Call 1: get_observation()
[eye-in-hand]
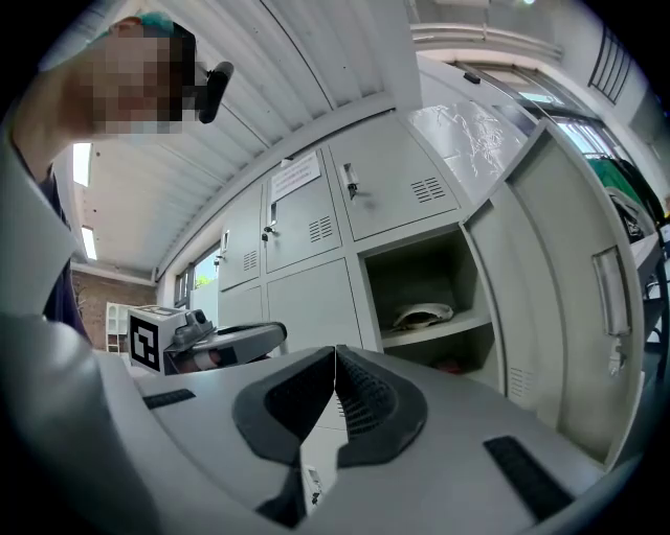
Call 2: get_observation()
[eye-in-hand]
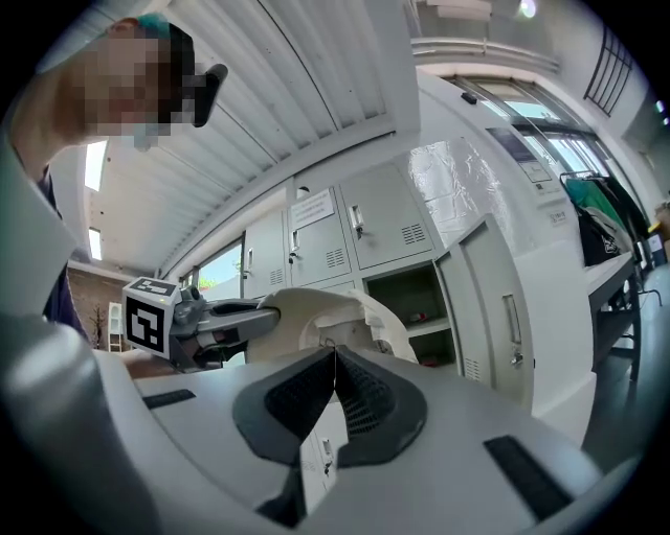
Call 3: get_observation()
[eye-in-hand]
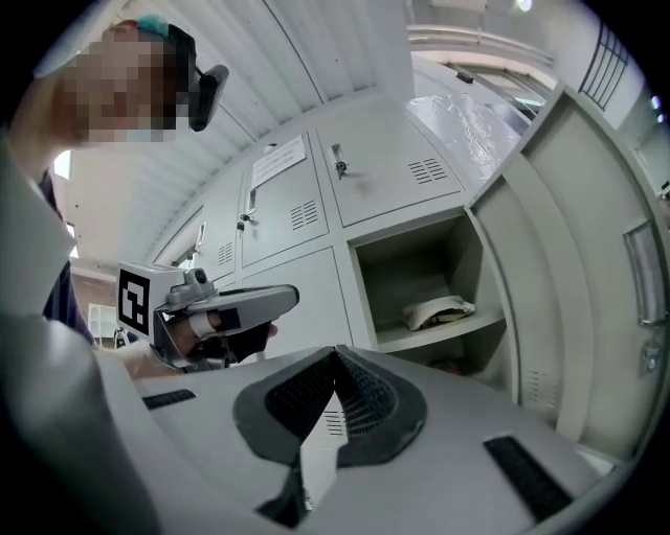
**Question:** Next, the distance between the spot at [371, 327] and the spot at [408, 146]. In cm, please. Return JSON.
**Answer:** {"estimate_cm": 41}

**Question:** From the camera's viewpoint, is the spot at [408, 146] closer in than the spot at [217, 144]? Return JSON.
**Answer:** {"estimate": true}

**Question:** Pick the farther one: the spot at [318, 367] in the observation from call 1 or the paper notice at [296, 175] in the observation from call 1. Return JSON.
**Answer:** {"estimate": "paper notice at [296, 175] in the observation from call 1"}

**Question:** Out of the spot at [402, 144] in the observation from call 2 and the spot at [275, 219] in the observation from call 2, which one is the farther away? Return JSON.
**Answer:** {"estimate": "spot at [402, 144] in the observation from call 2"}

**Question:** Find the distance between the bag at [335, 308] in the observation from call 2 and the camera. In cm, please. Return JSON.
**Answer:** {"estimate_cm": 22}

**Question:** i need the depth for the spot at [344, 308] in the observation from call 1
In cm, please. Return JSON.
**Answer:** {"estimate_cm": 35}

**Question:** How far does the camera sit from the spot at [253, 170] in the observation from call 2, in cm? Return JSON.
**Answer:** {"estimate_cm": 154}

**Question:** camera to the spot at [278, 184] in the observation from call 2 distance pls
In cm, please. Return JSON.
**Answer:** {"estimate_cm": 156}

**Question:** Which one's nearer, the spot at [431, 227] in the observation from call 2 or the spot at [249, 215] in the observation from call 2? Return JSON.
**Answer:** {"estimate": "spot at [431, 227] in the observation from call 2"}

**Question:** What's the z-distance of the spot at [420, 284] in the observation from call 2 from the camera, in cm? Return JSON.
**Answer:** {"estimate_cm": 80}

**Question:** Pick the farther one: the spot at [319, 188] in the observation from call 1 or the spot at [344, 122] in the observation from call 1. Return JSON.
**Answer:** {"estimate": "spot at [344, 122] in the observation from call 1"}

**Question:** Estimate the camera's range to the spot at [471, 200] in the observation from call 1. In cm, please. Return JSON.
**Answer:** {"estimate_cm": 28}

